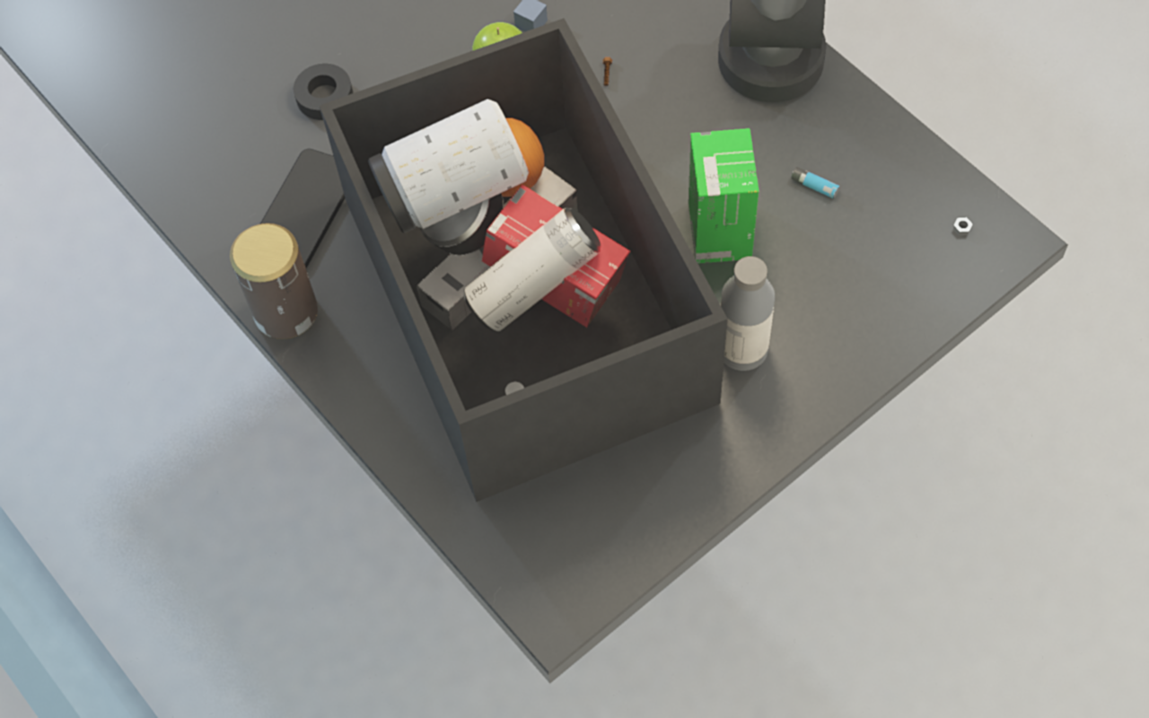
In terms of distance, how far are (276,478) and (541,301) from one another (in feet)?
2.881

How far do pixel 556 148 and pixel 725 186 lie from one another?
25.0cm

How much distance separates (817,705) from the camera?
229.4cm

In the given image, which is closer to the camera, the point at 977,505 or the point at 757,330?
the point at 757,330

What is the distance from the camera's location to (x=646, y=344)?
1521 mm

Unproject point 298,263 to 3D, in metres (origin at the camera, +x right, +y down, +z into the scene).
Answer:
(-0.268, -0.093, 1.649)

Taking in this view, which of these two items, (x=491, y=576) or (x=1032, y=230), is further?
(x=1032, y=230)

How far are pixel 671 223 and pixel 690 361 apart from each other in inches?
5.12

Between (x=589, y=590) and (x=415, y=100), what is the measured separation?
20.34 inches

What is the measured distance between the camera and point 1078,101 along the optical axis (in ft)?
9.021

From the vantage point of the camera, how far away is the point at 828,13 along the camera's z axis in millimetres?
2854

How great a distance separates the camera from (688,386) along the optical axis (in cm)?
161.6

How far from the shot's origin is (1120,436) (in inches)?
97.07

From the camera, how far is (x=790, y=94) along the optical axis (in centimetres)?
183.8

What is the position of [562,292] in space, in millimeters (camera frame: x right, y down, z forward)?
(-12, -64, 1634)

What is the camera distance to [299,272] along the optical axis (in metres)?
1.657

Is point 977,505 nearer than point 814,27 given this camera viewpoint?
No
